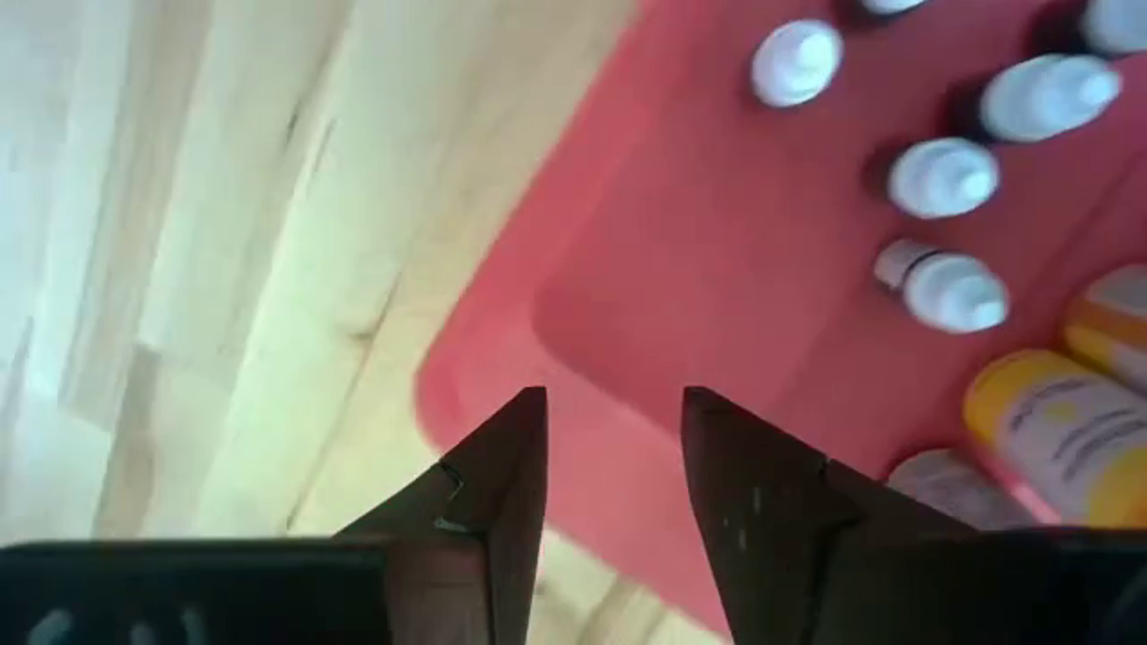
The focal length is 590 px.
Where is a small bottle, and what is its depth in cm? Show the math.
Pixel: (954, 292)
Edge pixels: (929, 324), (953, 253)
Size in the image = √((953 − 929)² + (324 − 253)²) = 75 px
True size ≈ 1.8 cm
Distance = focal length × true size / size in the image = 590 × 1.8 / 75 = 14.2 cm
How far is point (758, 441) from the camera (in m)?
0.083
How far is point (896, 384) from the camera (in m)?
0.184
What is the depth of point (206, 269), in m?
0.215
